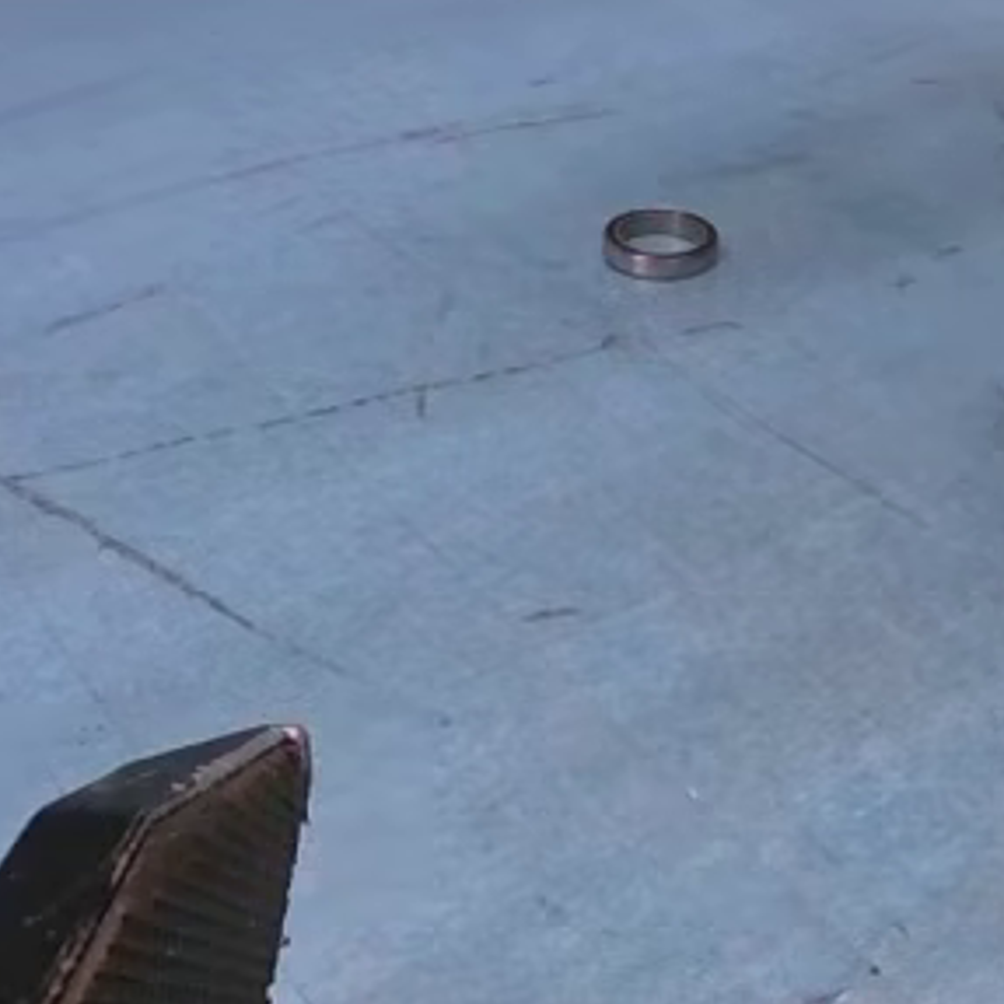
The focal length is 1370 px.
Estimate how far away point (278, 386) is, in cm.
20.9
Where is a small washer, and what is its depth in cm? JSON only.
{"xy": [694, 243], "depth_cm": 24.8}
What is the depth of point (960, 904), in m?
0.146
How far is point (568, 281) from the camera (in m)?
0.238
